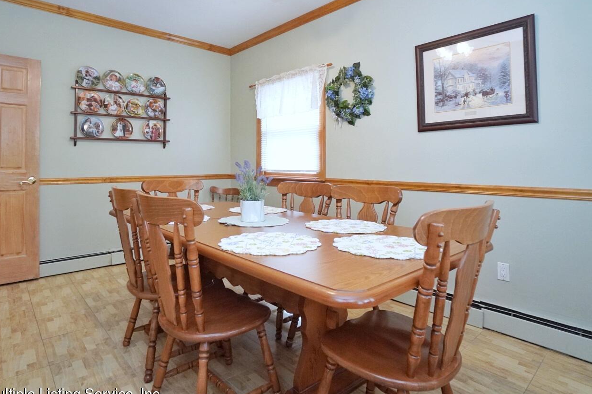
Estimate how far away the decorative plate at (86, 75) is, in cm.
326.1
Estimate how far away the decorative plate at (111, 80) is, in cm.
340.7
